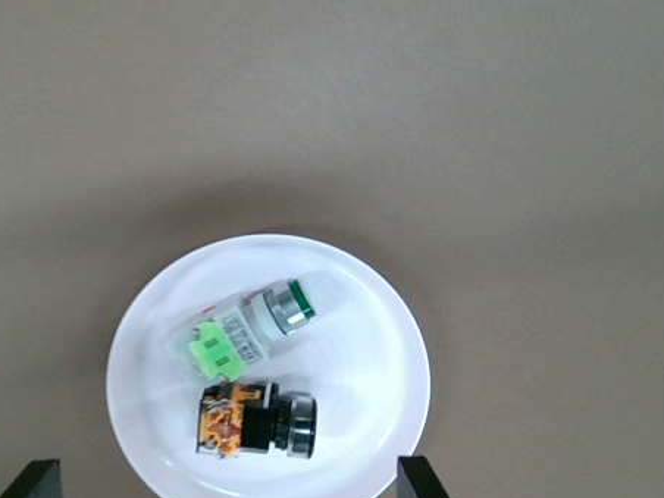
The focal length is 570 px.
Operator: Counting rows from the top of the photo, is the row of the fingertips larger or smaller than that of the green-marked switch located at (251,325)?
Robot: The row number is larger for the fingertips.
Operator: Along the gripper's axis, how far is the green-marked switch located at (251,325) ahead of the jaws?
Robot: The gripper's remaining advance to be level with the green-marked switch located at (251,325) is 14.7 cm.
